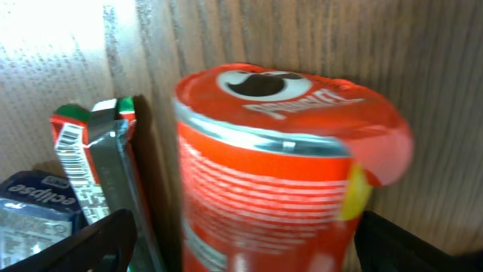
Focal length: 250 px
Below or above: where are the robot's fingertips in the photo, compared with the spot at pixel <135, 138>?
below
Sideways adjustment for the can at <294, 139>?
12 millimetres to the right
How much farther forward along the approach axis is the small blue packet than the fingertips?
19 millimetres
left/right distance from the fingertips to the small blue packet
98 millimetres to the left
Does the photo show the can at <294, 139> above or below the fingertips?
above
